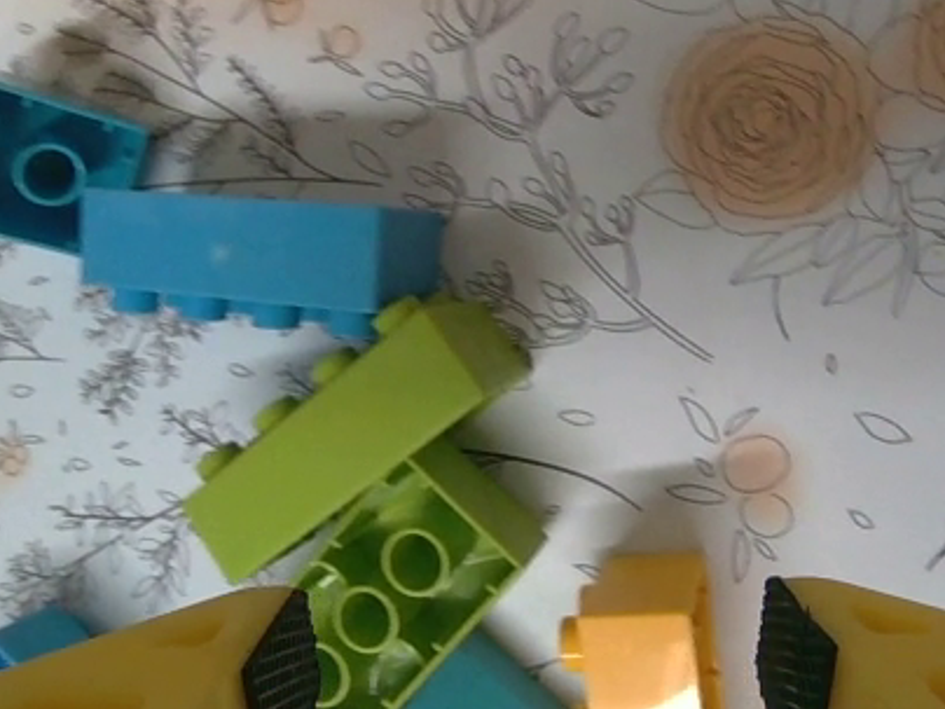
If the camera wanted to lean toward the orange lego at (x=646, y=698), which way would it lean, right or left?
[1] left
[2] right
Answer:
[2] right
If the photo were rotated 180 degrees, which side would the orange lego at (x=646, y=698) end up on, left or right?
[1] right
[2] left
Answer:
[2] left
